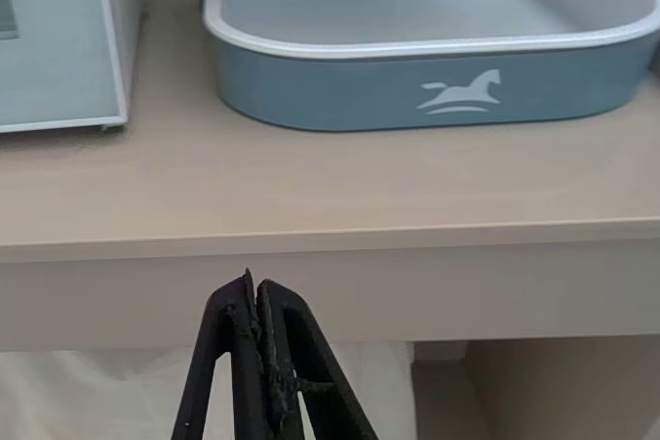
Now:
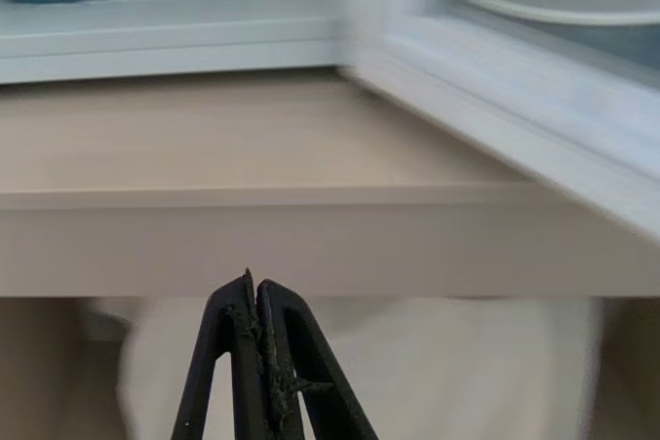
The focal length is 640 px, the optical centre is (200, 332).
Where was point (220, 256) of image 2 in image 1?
out of view
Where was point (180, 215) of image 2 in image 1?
out of view
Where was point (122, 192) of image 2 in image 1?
out of view
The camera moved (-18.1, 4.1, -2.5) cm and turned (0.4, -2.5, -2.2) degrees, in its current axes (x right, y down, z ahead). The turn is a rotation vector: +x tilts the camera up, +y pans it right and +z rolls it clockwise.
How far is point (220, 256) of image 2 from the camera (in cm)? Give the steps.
In image 1: out of view, so can't triangulate
Depth ≈ 46.9 cm
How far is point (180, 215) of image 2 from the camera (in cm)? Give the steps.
In image 1: out of view, so can't triangulate
Depth ≈ 44.4 cm
